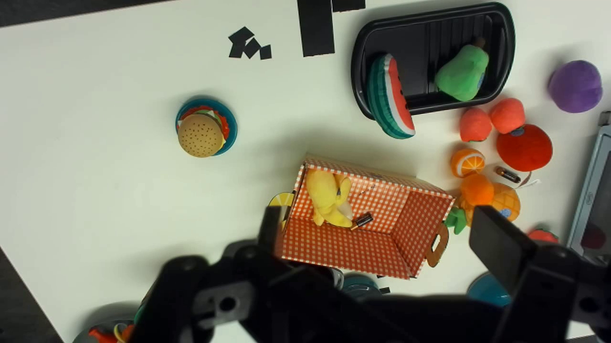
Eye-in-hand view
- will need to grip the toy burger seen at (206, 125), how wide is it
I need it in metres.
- Just about 0.094 m.
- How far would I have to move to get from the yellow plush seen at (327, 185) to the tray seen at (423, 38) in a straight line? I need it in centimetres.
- roughly 27.6 cm
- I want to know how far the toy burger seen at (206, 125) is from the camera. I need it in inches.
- Roughly 20.6 in from the viewpoint.
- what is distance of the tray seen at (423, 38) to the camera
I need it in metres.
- I'd estimate 0.549 m.
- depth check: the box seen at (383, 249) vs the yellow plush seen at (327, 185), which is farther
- The box, by depth.
